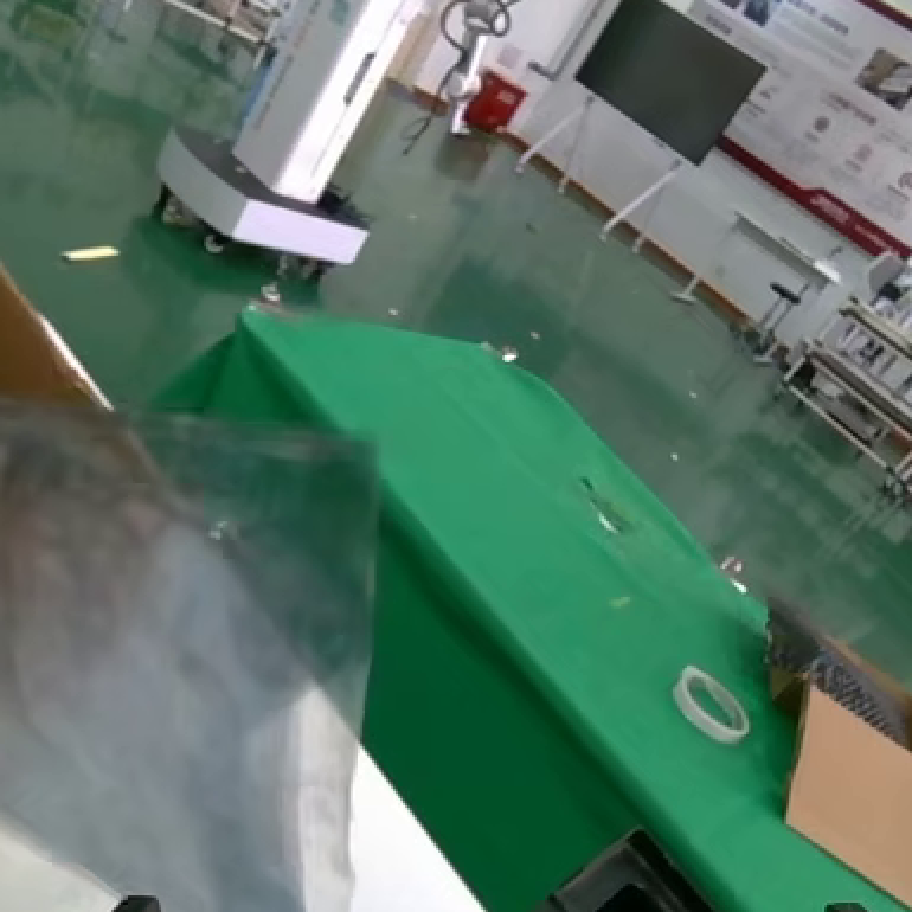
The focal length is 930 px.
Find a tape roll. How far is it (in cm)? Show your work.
Pixel: (709, 699)
Opposite edges: (676, 681), (748, 735)
Apparent size = sqrt((748 - 676)**2 + (735 - 681)**2) = 90 px
Real size ~ 9.8 cm
Depth = focal length * real size / apparent size = 930 * 9.8 / 90 = 101.3 cm
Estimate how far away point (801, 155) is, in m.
6.443
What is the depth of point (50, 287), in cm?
237.9
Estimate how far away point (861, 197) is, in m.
6.315
